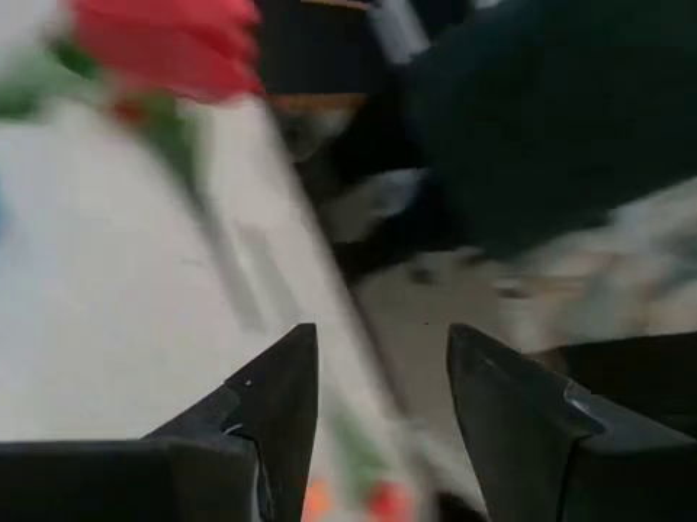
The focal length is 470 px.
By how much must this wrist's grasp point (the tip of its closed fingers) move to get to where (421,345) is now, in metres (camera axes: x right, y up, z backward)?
(0.267, -0.301, -1.669)

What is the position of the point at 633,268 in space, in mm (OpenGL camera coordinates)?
(1082, -31, -1793)

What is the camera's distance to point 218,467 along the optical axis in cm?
4.5

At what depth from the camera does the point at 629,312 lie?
1.863m

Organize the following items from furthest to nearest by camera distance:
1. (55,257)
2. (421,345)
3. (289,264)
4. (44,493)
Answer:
(421,345) > (289,264) > (55,257) > (44,493)

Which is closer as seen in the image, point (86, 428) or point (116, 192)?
point (86, 428)

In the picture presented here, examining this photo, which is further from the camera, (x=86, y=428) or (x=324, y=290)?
(x=324, y=290)

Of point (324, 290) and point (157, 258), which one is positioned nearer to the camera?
point (157, 258)

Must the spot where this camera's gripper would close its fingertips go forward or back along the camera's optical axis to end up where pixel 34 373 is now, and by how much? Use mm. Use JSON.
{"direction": "forward", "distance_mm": 214}

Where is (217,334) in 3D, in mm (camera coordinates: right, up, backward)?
(-117, -65, -414)

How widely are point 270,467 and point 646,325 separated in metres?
2.140

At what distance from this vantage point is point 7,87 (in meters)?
0.367

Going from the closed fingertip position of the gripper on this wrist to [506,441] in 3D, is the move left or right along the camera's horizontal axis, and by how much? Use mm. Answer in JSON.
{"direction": "right", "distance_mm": 18}

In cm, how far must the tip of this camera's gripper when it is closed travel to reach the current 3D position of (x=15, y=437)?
32.1

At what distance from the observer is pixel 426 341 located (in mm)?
1794

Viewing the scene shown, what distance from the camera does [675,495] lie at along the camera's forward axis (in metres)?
0.043

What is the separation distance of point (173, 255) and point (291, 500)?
0.367m

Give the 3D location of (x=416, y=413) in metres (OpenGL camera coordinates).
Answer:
(0.076, -0.173, -0.530)

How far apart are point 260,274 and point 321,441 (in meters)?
0.171

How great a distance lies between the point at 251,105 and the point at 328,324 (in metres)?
0.253

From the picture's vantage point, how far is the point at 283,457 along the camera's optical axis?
7.1cm

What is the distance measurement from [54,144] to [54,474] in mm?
421

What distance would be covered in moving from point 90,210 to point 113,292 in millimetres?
70

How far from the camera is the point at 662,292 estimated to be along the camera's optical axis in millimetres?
1764

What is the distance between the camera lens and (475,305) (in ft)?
6.708

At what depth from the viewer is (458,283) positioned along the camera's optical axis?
2007 mm

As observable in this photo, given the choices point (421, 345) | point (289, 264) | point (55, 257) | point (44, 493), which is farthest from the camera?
point (421, 345)
